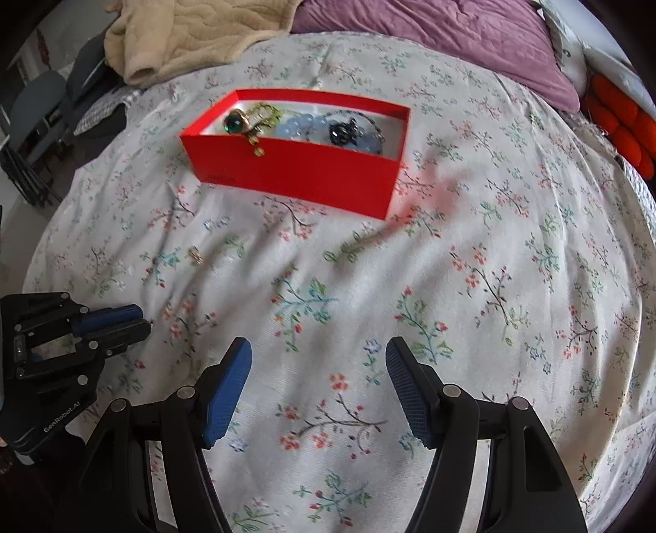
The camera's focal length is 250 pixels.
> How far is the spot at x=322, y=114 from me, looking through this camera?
19.6 cm
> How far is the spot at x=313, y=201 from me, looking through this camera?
19.3 cm
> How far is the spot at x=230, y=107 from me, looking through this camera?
20.5 cm
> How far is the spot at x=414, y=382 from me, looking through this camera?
7.9 cm
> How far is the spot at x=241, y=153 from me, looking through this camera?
16.8 cm
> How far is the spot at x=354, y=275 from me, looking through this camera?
16.6 cm
